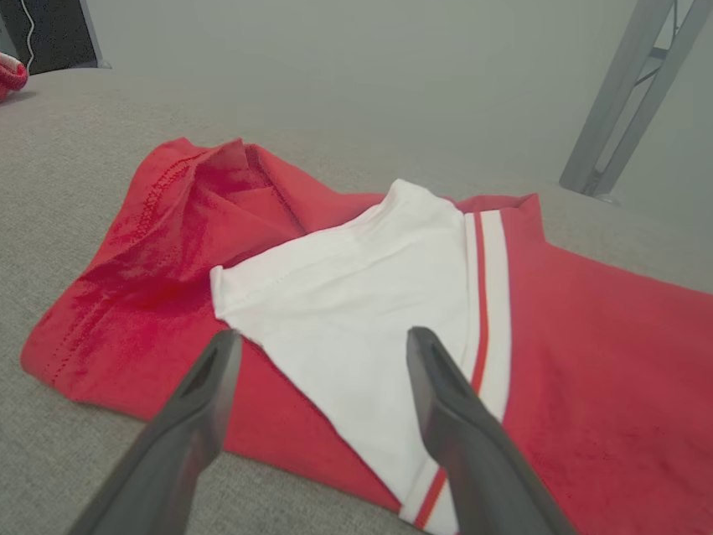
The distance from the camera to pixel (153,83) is 458 millimeters.
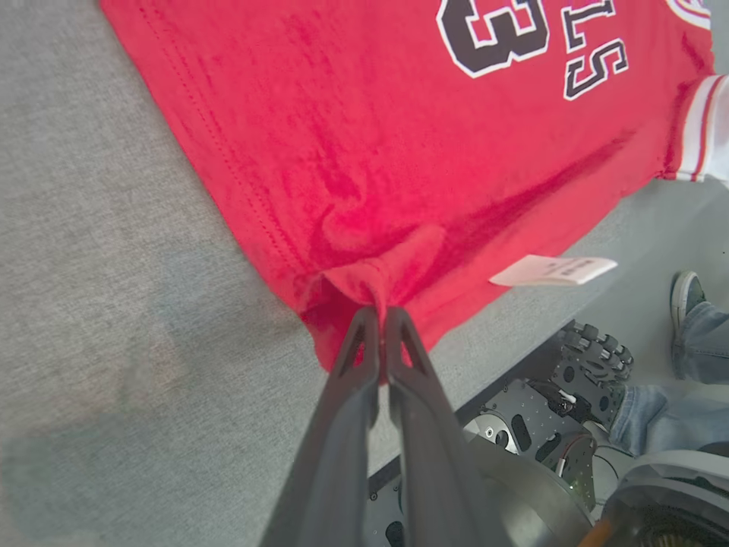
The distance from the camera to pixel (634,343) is 755 millimeters.
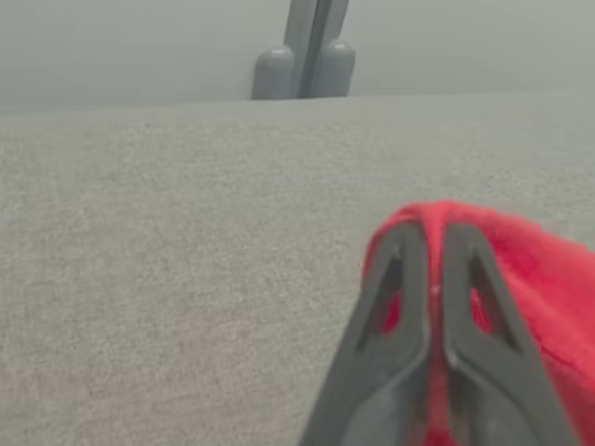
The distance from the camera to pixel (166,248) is 325 millimeters.
